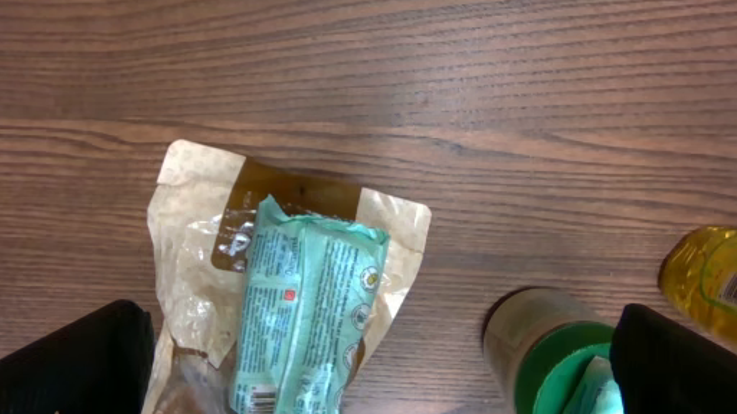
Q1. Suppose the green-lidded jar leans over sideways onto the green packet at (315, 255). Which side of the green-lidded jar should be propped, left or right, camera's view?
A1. left

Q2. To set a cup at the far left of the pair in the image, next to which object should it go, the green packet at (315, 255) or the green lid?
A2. the green packet

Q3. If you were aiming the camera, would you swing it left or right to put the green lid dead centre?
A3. right

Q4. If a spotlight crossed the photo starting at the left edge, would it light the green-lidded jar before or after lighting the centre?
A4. after

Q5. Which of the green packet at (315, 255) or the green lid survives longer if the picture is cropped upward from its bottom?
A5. the green packet

